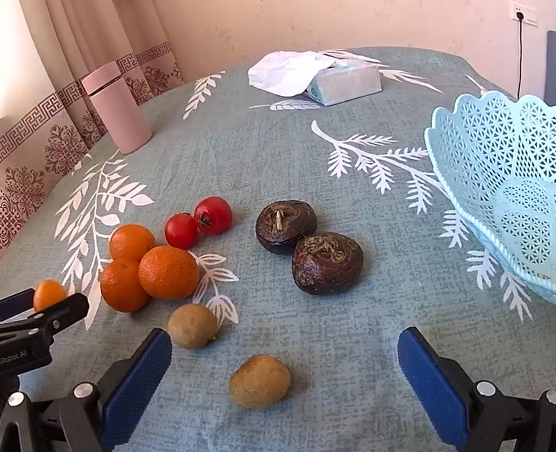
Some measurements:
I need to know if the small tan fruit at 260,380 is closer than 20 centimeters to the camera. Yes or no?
Yes.
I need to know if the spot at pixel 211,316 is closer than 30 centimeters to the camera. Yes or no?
Yes.
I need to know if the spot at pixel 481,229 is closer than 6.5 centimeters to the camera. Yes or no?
No.
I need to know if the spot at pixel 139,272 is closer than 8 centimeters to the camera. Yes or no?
No.
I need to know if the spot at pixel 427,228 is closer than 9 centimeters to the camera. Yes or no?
No.
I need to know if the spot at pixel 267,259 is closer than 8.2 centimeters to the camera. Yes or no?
No.
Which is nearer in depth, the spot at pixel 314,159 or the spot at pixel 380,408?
The spot at pixel 380,408.
